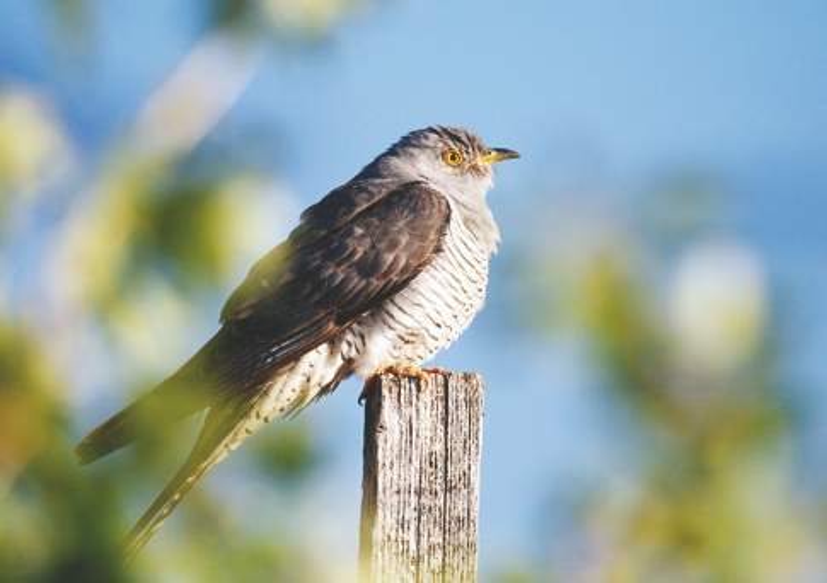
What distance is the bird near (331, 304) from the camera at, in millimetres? 1078
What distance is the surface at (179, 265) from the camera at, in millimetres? 507
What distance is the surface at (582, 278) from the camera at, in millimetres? 514
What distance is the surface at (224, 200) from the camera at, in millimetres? 508
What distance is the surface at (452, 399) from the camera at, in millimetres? 758
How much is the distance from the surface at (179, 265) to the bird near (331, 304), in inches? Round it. 22
